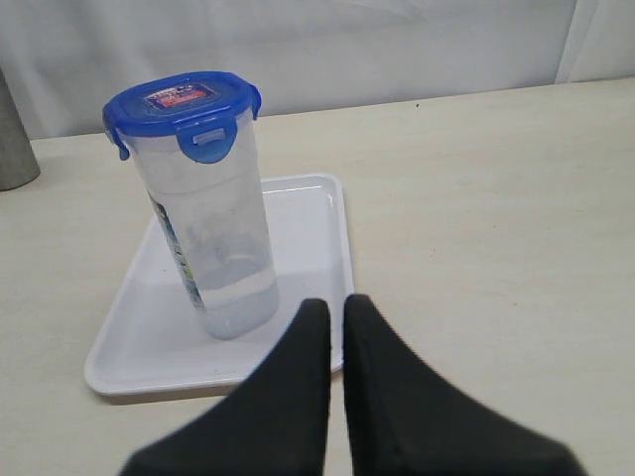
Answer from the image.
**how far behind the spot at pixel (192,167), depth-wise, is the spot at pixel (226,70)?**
431 mm

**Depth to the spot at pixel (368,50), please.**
688 mm

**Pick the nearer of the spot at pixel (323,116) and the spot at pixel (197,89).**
The spot at pixel (197,89)

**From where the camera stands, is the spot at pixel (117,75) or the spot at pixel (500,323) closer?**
The spot at pixel (500,323)

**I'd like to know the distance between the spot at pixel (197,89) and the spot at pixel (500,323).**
265 mm

